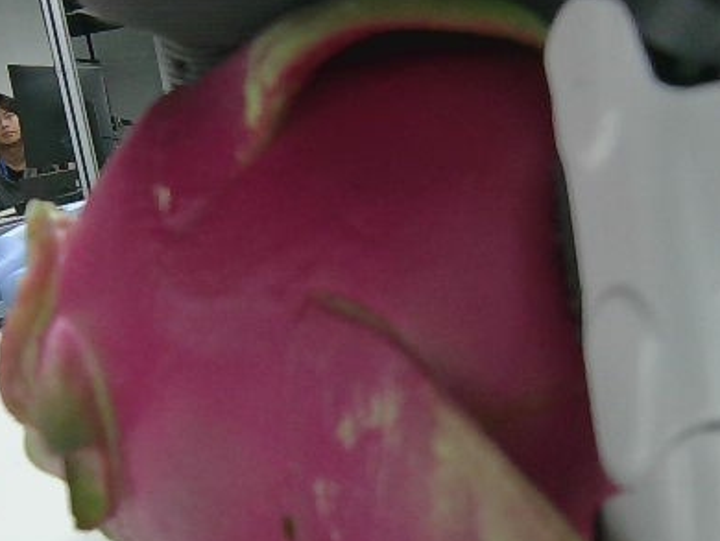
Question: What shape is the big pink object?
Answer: Rounded, with leafy flaps

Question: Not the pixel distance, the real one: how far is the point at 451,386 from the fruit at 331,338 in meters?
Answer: 0.013

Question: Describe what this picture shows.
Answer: A close-up of a pink dragon fruit with green-tipped scales fills most of the view, with a pale gripper-like part on the right and a person near a dark monitor in the background at the left.

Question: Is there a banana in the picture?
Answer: No, there is no banana in view.

